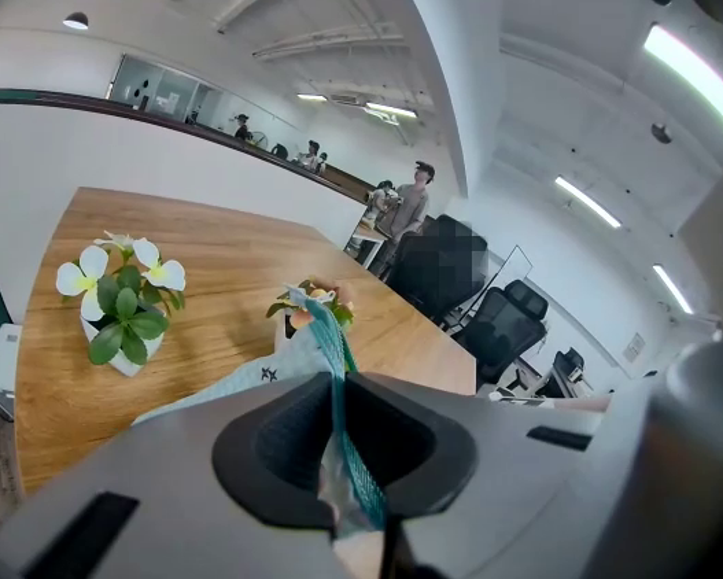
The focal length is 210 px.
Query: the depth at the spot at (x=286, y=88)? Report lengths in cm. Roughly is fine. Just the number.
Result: 380
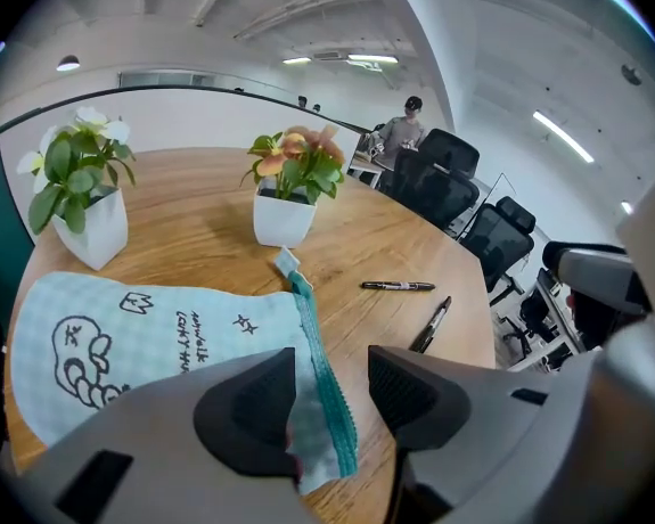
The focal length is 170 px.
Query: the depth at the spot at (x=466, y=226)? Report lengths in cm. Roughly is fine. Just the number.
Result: 284
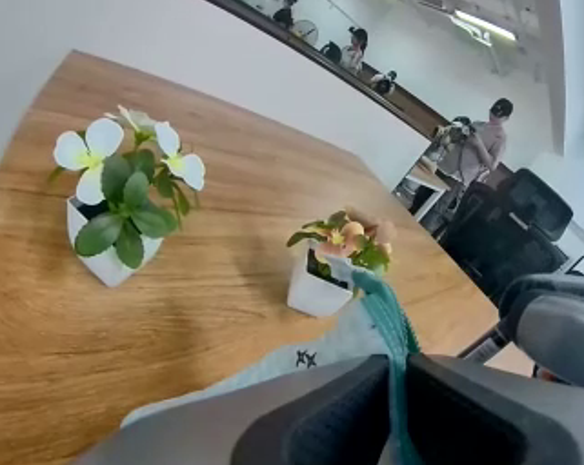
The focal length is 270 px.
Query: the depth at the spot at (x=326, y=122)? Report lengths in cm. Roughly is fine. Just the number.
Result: 93
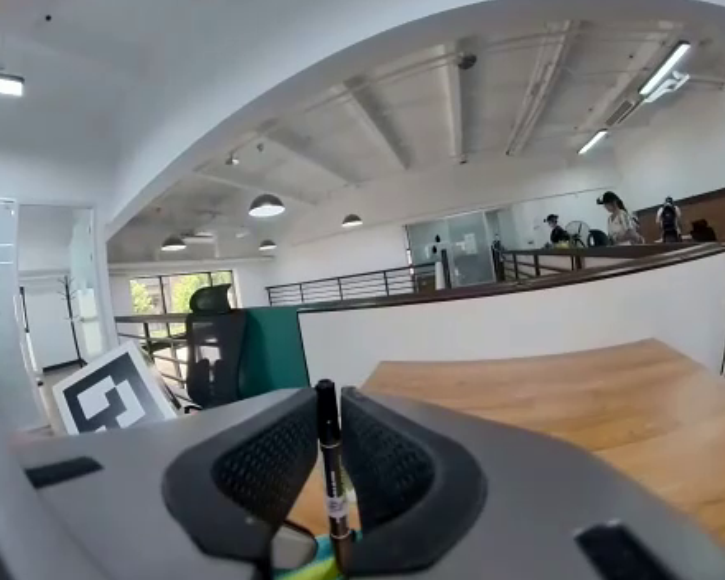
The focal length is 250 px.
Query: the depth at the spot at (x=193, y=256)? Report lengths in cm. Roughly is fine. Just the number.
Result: 505
